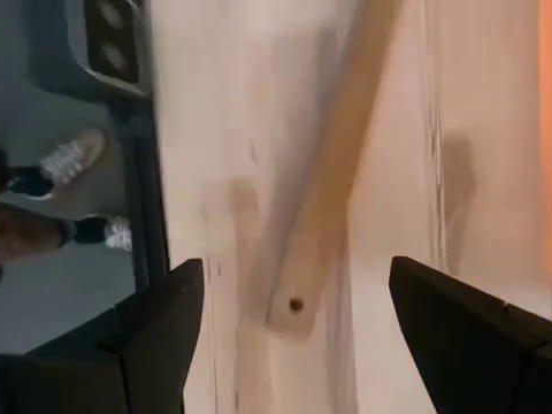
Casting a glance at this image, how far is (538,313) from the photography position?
168mm

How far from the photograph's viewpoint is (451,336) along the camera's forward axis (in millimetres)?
79

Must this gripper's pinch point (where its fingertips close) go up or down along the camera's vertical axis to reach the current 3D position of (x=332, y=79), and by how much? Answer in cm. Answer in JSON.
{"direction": "up", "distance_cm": 8.0}

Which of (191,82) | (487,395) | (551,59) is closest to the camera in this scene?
(487,395)

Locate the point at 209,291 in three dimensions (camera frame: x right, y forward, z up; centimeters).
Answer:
(-4.0, 22.7, -5.2)

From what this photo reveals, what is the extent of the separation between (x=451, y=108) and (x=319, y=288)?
0.111 meters

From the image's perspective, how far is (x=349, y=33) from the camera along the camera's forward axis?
6.85 inches

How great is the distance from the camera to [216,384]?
23.2 cm

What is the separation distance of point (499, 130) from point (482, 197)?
30 mm

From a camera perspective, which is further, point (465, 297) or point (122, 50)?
point (122, 50)

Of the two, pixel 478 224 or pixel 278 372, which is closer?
pixel 478 224

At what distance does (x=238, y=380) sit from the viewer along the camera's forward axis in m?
0.229

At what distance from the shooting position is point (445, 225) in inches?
6.87

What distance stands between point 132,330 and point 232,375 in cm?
18.4

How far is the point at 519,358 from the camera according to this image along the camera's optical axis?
6.1 centimetres

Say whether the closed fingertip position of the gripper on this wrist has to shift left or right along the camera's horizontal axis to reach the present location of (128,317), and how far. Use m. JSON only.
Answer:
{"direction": "left", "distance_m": 0.036}

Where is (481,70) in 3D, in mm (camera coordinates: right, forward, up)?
(89, 165, 59)

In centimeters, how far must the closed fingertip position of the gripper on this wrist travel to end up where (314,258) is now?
9.6

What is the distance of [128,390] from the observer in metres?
0.060

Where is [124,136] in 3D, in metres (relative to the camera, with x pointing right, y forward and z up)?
(-0.083, 0.204, 0.039)

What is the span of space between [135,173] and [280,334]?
12.8cm

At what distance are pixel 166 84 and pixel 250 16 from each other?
0.062 m

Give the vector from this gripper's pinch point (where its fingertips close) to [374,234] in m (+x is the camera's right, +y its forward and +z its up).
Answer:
(0.040, 0.076, 0.006)

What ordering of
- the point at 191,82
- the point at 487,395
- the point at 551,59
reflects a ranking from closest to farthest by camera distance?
the point at 487,395, the point at 551,59, the point at 191,82

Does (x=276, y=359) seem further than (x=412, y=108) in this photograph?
Yes

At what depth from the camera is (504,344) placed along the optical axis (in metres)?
0.064

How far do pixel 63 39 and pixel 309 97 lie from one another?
114 millimetres
